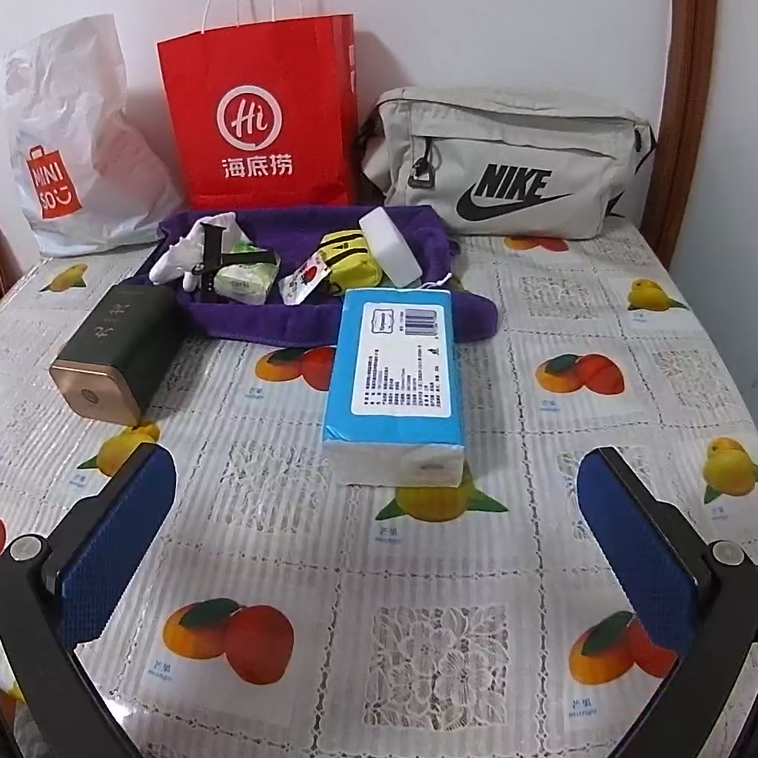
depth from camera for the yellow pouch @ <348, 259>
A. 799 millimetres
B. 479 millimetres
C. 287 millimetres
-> B. 479 millimetres
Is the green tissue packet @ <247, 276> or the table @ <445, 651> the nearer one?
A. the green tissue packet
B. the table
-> B. the table
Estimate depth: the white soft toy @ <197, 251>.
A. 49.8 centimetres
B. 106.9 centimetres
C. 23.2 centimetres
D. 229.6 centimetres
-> A. 49.8 centimetres
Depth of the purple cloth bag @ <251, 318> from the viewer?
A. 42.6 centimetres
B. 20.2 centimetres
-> A. 42.6 centimetres
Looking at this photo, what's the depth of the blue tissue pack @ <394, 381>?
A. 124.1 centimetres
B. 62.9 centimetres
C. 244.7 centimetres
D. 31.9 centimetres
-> D. 31.9 centimetres
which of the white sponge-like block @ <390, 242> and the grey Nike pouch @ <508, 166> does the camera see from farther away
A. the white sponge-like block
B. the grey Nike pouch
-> B. the grey Nike pouch
